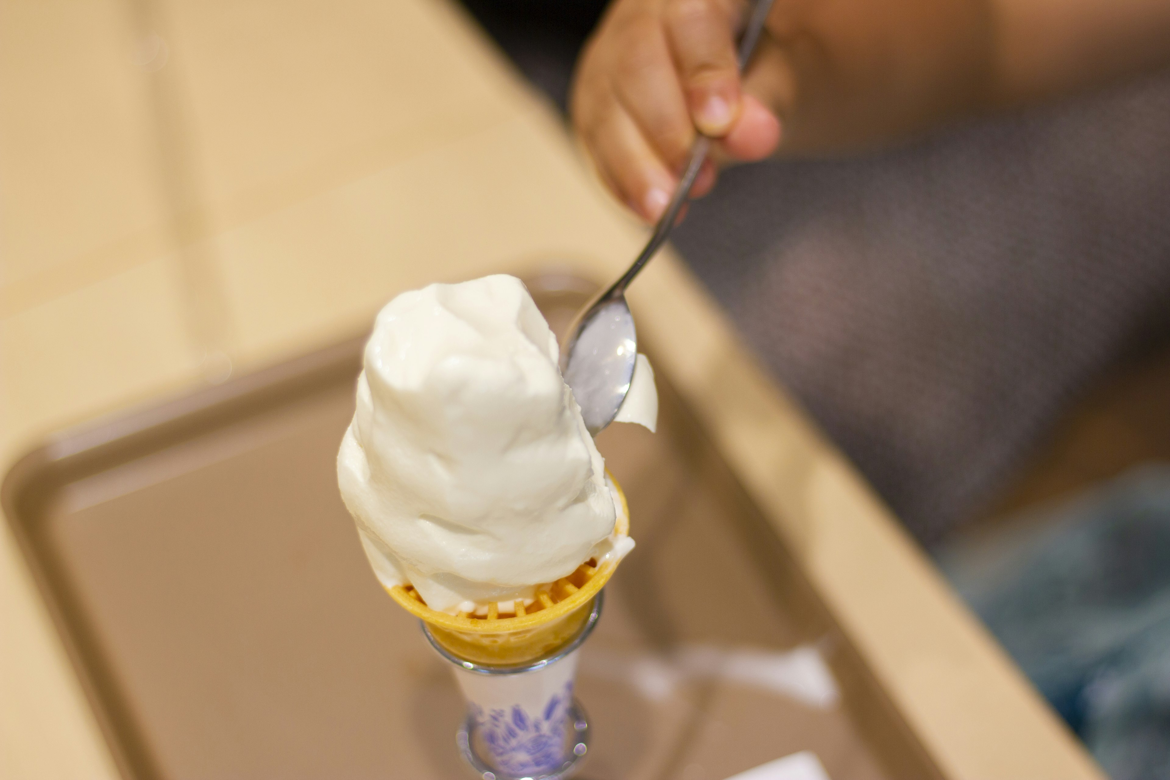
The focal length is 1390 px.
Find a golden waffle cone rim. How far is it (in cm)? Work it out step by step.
Location: (519, 621)
Edge pixels: (428, 623), (618, 560)
Span in pixels = sqrt((618 - 428)**2 + (623 - 560)**2) = 200 px
Real span ~ 5.1 cm
Distance = focal length * real span / span in pixels = 1390 * 5.1 / 200 = 35.4 cm
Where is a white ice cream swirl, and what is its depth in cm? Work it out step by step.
Location: (473, 450)
Edge pixels: (438, 284), (503, 600)
Span in pixels = sqrt((503 - 438)**2 + (600 - 284)**2) = 323 px
Real span ~ 7.8 cm
Distance = focal length * real span / span in pixels = 1390 * 7.8 / 323 = 33.6 cm
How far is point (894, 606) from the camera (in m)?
0.475
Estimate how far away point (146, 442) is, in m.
0.523
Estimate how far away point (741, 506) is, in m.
0.505
